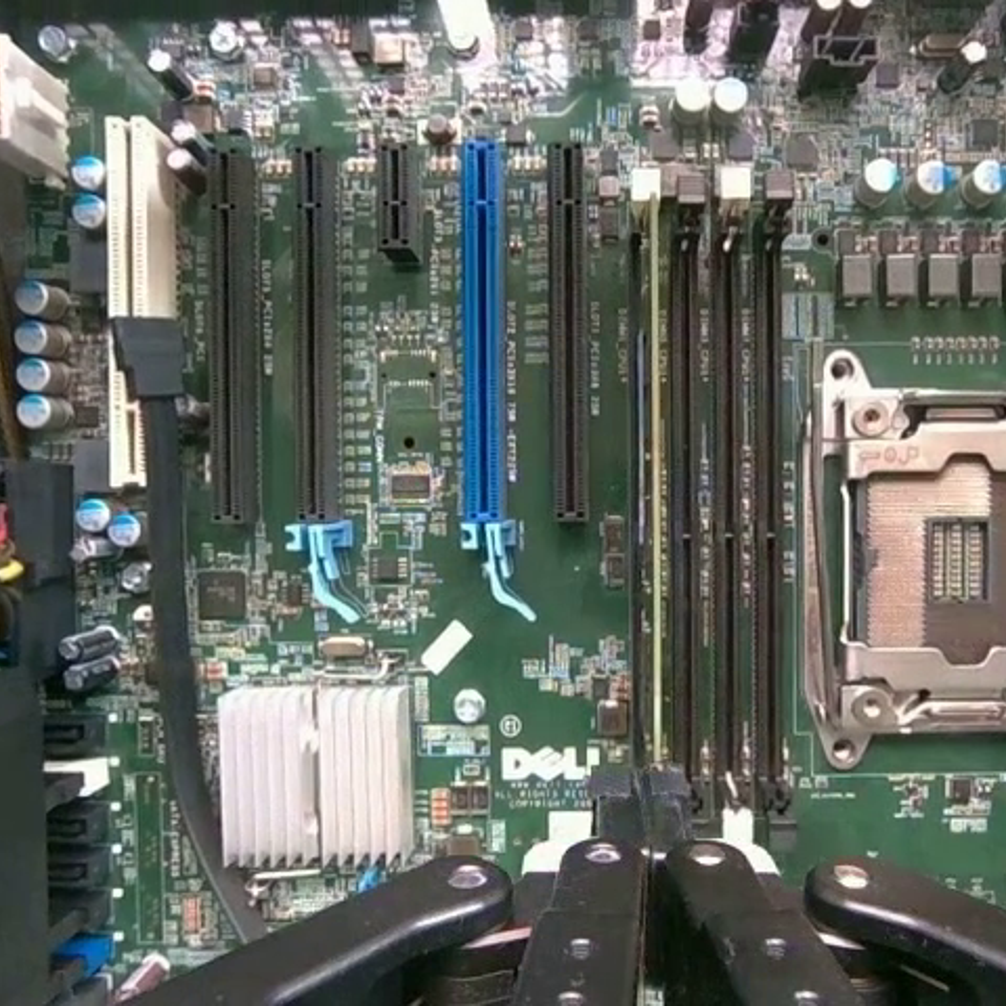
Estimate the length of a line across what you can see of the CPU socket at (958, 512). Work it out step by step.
Real span ≈ 8.3 cm
Edge pixels: (957, 393), (960, 733)
Span in the image = √((960 − 957)² + (733 − 393)²) = 340 px
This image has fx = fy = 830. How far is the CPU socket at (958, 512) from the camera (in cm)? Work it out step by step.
Depth = focal length × real span ÷ span in the image = 830 × 8.3 ÷ 340 = 20.3 cm
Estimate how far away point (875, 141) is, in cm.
20.3
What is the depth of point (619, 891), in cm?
9.9
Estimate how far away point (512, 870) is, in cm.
20.5
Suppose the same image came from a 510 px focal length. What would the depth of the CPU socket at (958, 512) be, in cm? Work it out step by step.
Depth = focal length × real span ÷ span in the image = 510 × 8.3 ÷ 340 = 12.4 cm
